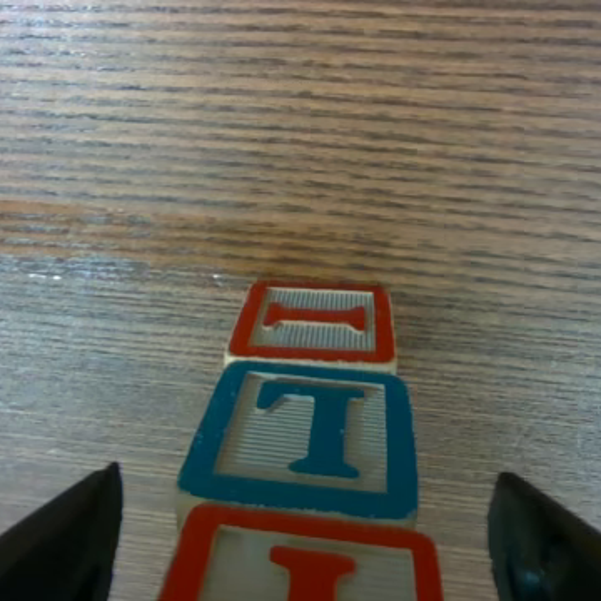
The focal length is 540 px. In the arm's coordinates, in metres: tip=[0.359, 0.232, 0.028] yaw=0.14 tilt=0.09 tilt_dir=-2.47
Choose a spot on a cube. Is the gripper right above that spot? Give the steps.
Cube: at (264, 556)
Where the gripper would land: (317, 371)
Offset right in the picture: about -0.002 m
Offset up in the picture: about 0.021 m, after correcting for the viewing angle (in raw pixels, the point is below the landing spot)
Picture right, in the arm's axes = (cos(yaw), sin(yaw)) = (cos(0.14), sin(0.14)) = (0.990, 0.140)
Picture up, in the arm's axes = (-sin(yaw), cos(yaw)) = (-0.140, 0.990)
Move = offset right * picture right + offset up * picture up = -0.002 * (0.990, 0.140) + 0.021 * (-0.140, 0.990) = (-0.005, 0.021) m
Target = tip + move = (0.359, 0.232) + (-0.005, 0.021) = (0.354, 0.253) m
Distance to move = sqrt((-0.005)^2 + 0.021^2) = 0.022 m
Lined up (within 0.02 m)? 0.022 >= 0.02, so no
